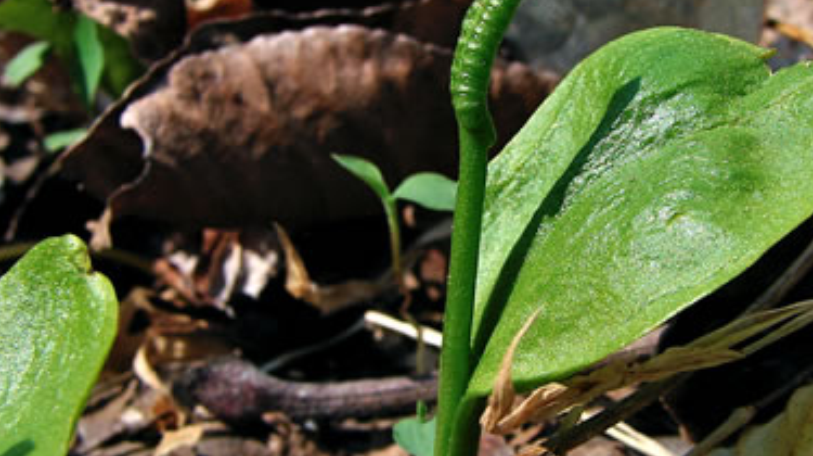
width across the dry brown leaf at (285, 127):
2.1 cm
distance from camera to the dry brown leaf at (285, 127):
17.1 cm
